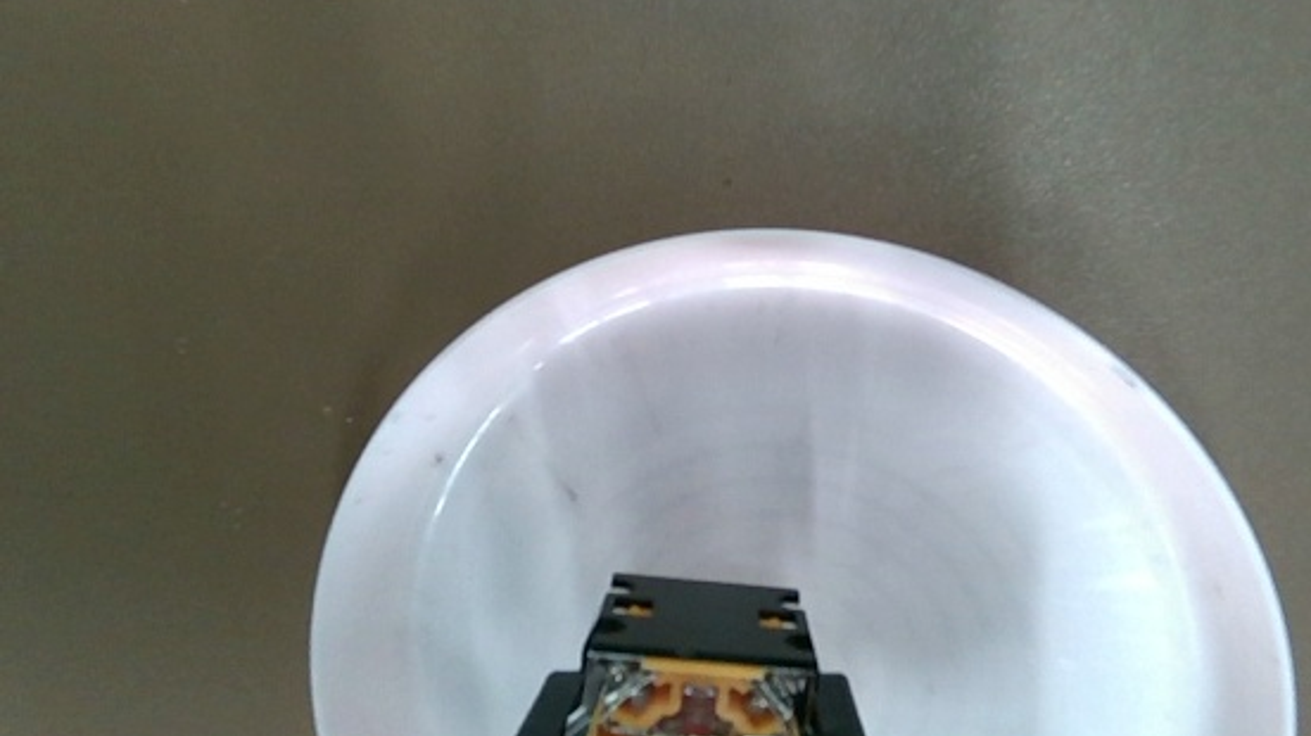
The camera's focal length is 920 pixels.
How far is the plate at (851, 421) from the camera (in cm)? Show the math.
True size ≈ 17.2 cm
Edge pixels: (339, 502), (1277, 601)
Size in the image = √((1277 - 339)² + (601 - 502)²) = 943 px
Distance from the camera = focal length · true size / size in the image = 920 · 17.2 / 943 = 16.8 cm
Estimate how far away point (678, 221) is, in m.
0.178
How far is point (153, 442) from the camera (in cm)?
20.2
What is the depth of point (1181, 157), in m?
0.164
